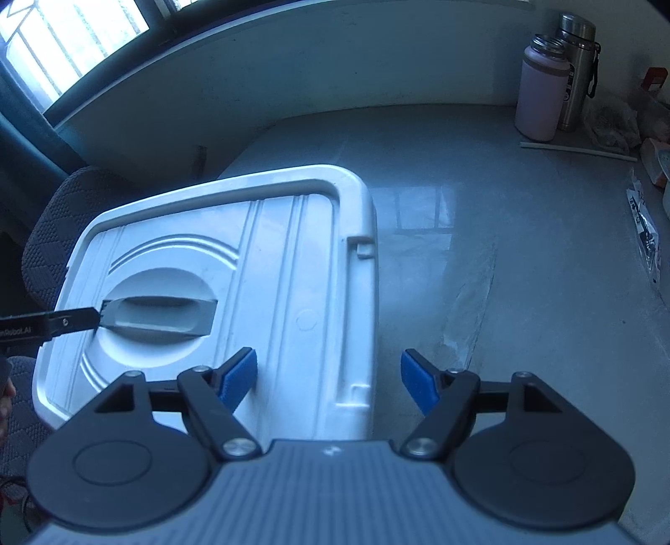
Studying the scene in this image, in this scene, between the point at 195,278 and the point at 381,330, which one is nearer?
the point at 195,278

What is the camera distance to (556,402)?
6.6cm

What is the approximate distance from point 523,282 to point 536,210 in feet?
0.413

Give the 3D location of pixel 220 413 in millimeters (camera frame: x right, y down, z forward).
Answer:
(-28, 33, 68)

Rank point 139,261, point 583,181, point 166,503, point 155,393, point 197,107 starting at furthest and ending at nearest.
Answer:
point 197,107
point 583,181
point 139,261
point 155,393
point 166,503

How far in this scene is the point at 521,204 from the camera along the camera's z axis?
1.259 ft

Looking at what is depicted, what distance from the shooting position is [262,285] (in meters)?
0.190

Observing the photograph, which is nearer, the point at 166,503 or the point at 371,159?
the point at 166,503

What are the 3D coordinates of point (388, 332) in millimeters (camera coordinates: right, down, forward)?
(58, 58, 344)

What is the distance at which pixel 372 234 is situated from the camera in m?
0.186

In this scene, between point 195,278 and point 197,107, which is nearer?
point 195,278

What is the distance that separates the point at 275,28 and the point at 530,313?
0.611 m

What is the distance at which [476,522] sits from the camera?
34mm

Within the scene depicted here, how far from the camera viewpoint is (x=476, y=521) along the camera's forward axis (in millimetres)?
34

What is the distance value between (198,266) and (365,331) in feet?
0.422

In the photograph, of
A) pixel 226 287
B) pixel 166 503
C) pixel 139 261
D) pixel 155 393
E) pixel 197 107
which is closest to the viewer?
pixel 166 503

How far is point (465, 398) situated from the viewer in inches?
2.99

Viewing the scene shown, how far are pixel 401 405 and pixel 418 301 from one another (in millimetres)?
120

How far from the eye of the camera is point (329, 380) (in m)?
0.153

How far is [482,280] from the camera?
34.7 cm

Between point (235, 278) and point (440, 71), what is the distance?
0.549 meters

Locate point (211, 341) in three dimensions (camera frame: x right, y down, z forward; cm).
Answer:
(-7.8, 3.8, 18.0)

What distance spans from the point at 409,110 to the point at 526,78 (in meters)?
0.246
